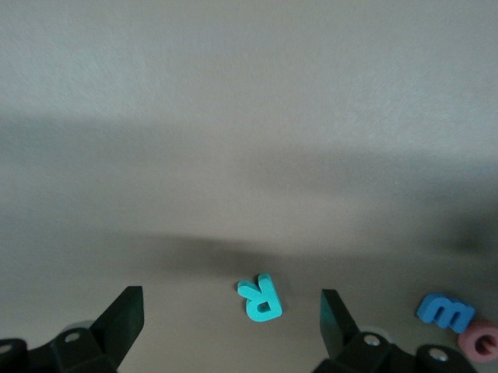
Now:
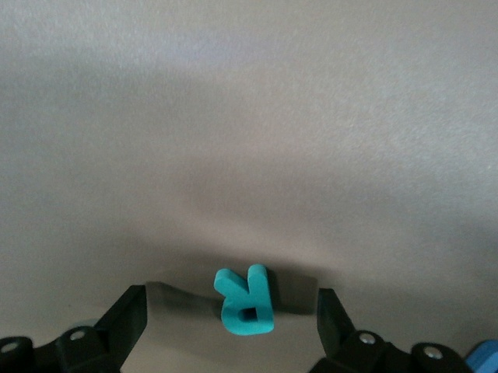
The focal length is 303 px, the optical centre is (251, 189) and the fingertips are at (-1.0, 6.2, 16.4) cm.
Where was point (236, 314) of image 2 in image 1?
[256, 308]
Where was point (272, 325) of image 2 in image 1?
[281, 311]
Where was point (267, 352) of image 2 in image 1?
[281, 330]
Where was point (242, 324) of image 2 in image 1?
[260, 314]
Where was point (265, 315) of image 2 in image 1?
[275, 305]
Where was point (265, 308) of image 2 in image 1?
[275, 300]
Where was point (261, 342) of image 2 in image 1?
[276, 324]
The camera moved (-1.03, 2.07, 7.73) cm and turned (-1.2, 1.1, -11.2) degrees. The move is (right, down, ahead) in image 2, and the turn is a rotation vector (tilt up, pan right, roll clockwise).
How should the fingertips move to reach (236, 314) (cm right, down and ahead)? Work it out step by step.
Match in image 1: (256, 308)
Lens distortion: small
With the camera's turn undone = (256, 308) rotated by (1.2, -1.1, 11.2) degrees = (228, 299)
Shift in y = 299 - 314 = -15 px
Pixels from centre = 299 - 189 = 110 px
Depth = (focal length * move down - pixels from centre * move ahead) / shift = (303 * 2.07 - 110 * 7.73) / (-15) = (627.21 - 850.3) / (-15) = -223.09 / (-15) = 14.9 cm
Right of the camera = (x - centre x) * depth / focal length = (236 - 251) * 14.9 / 303 = -0.7 cm
Down from the camera = (y - centre y) * depth / focal length = (314 - 189) * 14.9 / 303 = 6.1 cm
From the fingertips = (right, down, depth) - fingertips = (-0.7, 6.1, 14.9) - (-1.0, 6.2, 16.4) = (0.3, -0.1, -1.5) cm
Between the fingers? yes
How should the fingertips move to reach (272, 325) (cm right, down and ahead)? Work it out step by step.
Match in image 1: (281, 311)
Lens distortion: small, but the parallax is too slight for a reliable depth
Depth: about 14.7 cm
Right of the camera = (x - centre x) * depth / focal length = (272 - 251) * 14.7 / 303 = 1.0 cm
Down from the camera = (y - centre y) * depth / focal length = (325 - 189) * 14.7 / 303 = 6.6 cm
From the fingertips = (right, down, depth) - fingertips = (1.0, 6.6, 14.7) - (-1.0, 6.2, 16.4) = (2.0, 0.4, -1.7) cm
Between the fingers? maybe
